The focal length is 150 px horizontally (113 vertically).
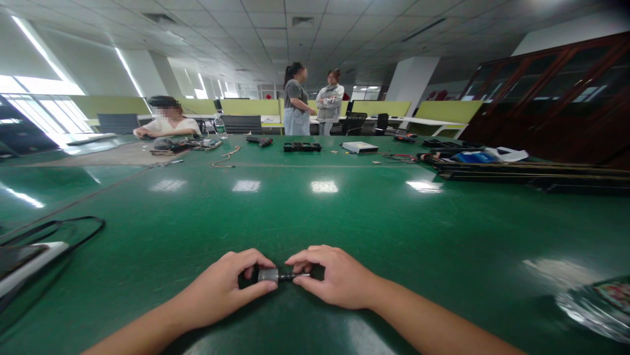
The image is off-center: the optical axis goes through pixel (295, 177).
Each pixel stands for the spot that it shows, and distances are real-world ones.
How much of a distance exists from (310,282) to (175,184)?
59.2cm

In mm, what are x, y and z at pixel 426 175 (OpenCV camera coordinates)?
(581, -10, 680)

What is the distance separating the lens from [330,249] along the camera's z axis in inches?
9.67

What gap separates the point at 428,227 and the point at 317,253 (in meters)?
0.327

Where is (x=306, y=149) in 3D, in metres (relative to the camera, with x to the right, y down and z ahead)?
(0.069, -0.236, 0.955)

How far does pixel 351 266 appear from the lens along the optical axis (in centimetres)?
22.4

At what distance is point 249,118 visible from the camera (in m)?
1.884

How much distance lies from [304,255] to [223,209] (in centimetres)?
29.4

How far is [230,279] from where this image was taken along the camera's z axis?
214 mm

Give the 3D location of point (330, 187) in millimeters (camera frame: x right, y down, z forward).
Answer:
(124, 47, 550)

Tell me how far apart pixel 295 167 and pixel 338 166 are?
210 millimetres

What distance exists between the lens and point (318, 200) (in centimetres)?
47.5

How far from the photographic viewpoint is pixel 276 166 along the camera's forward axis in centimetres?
72.3

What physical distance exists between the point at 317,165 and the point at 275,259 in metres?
0.553

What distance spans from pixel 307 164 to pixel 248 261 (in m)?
0.593

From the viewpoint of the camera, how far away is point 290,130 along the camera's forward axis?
2.110m

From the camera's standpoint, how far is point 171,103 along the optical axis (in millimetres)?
1317

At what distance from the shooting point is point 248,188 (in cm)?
53.6
